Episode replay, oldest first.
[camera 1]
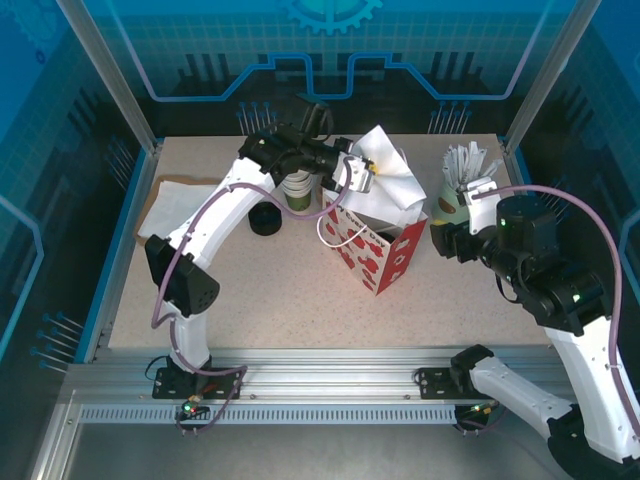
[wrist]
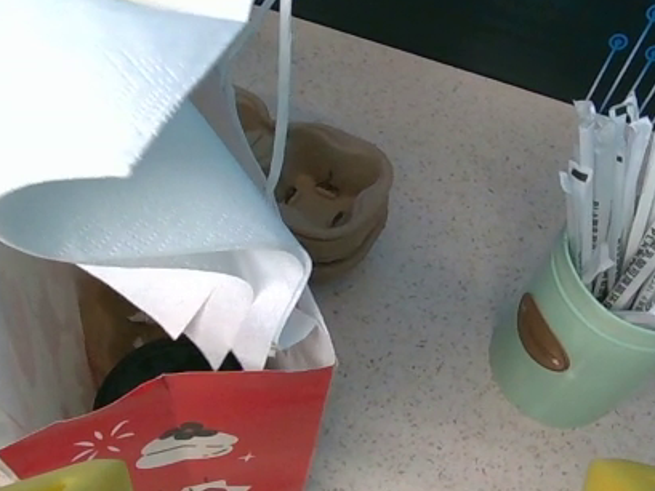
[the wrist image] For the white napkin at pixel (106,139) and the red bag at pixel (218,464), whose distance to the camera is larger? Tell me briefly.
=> Looks like the red bag.
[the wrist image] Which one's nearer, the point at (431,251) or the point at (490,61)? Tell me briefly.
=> Should be the point at (431,251).
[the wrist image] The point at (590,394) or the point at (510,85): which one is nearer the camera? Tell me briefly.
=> the point at (590,394)
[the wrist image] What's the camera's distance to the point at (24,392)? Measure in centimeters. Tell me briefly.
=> The point at (24,392) sits about 25.1 cm away.
